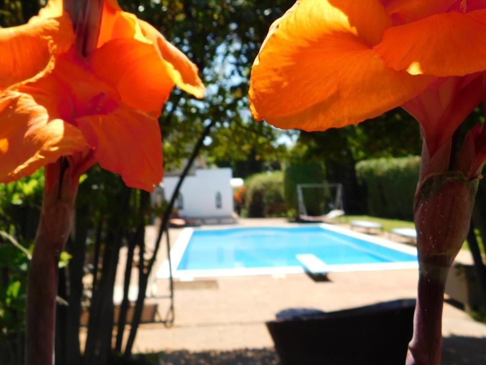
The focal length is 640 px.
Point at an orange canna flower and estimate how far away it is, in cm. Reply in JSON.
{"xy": [70, 87], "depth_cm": 30.3}
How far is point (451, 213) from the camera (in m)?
0.294
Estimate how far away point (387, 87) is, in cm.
29.4
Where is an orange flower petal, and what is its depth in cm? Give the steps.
Pixel: (327, 61)
Endpoints: (258, 118), (386, 14)
Size in the image = √((386 − 258)² + (118 − 14)²) = 165 px
Actual size ≈ 7.6 cm
Distance from the camera = focal length × actual size ÷ size in the image = 640 × 7.6 ÷ 165 = 29.5 cm
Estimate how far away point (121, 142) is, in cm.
30.2
